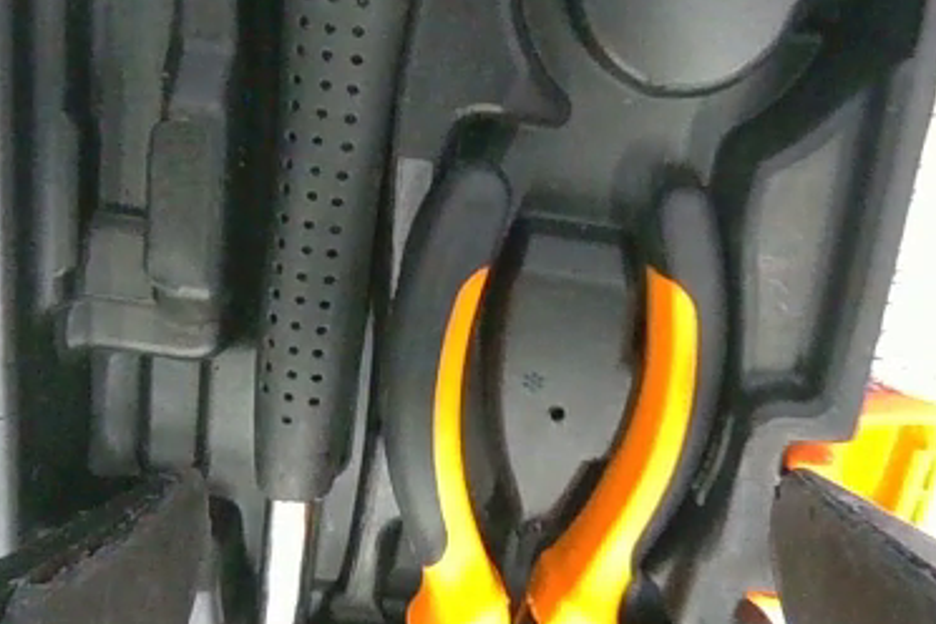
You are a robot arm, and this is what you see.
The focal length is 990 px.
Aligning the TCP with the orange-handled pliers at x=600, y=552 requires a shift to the right.
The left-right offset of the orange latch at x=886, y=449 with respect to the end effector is 8.1 cm to the right.
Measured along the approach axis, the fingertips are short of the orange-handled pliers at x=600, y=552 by 0.7 cm.
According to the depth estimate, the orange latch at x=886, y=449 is 19.8 cm from the camera.
